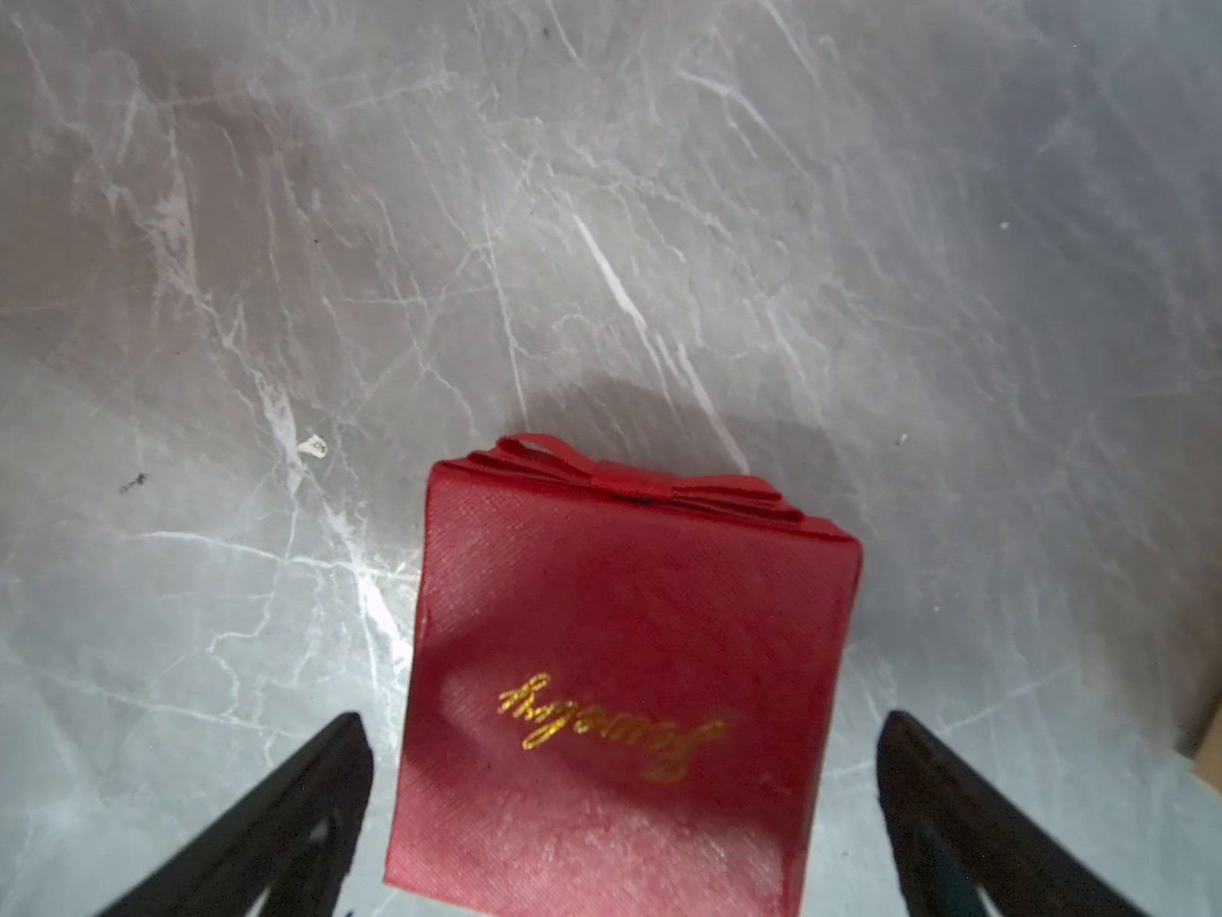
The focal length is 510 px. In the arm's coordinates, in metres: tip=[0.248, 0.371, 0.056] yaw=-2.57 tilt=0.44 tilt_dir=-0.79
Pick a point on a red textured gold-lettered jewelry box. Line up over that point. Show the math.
Red textured gold-lettered jewelry box: at (634, 606)
Going straight down, the gripper lands at: (627, 723)
Offset right in the picture ≈ 0.000 m
Offset up in the picture ≈ 0.021 m
Picture right, in the arm's axes = (cos(yaw), sin(yaw)) = (cos(-2.57), sin(-2.57)) = (-0.841, -0.541)
Picture up, in the arm's axes = (-sin(yaw), cos(yaw)) = (0.541, -0.841)
Move = offset right · picture right + offset up · picture up = 0.000 · (-0.841, -0.541) + 0.021 · (0.541, -0.841) = (0.011, -0.018) m
New position = tip + move = (0.248, 0.371) + (0.011, -0.018) = (0.259, 0.353) m
Length of the move = √(0.011² + (-0.018)²) = 0.021 m
Lined up before moving (within 0.02 m)? 0.021 ≥ 0.02, so no
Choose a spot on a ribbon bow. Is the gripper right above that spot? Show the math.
Ribbon bow: at (547, 460)
Going straight down, the gripper lands at: (627, 723)
Offset right in the picture ≈ -0.018 m
Offset up in the picture ≈ 0.047 m
Picture right, in the arm's axes = (cos(yaw), sin(yaw)) = (cos(-2.57), sin(-2.57)) = (-0.841, -0.541)
Picture up, in the arm's axes = (-sin(yaw), cos(yaw)) = (0.541, -0.841)
Move = offset right · picture right + offset up · picture up = -0.018 · (-0.841, -0.541) + 0.047 · (0.541, -0.841) = (0.041, -0.030) m
New position = tip + move = (0.248, 0.371) + (0.041, -0.030) = (0.289, 0.341) m
Length of the move = √(0.041² + (-0.030)²) = 0.051 m
Lined up (within 0.02 m)? 0.051 ≥ 0.02, so no
